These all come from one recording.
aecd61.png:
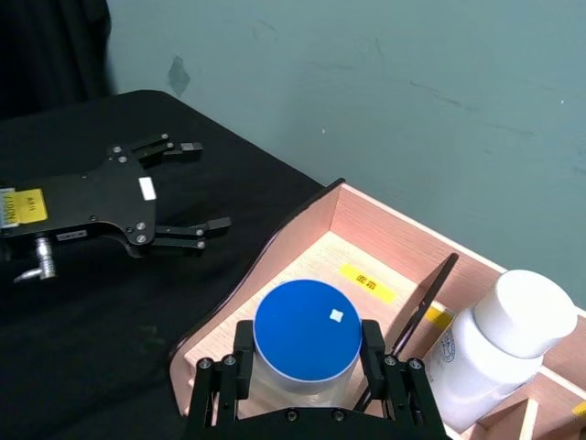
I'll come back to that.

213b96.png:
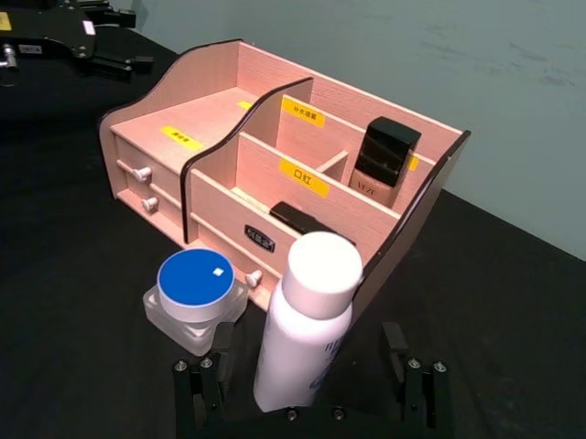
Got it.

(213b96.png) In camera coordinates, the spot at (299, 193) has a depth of 12.1 inches.
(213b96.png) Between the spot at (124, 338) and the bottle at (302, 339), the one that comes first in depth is the bottle at (302, 339).
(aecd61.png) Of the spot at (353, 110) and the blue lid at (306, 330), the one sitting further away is the spot at (353, 110).
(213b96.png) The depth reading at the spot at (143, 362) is 10.2 inches.
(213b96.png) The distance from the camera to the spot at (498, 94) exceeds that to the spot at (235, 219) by 5.3 inches.
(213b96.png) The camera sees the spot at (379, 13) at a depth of 18.2 inches.
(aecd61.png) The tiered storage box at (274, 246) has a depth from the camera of 10.4 inches.
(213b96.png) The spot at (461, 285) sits 14.3 inches from the camera.
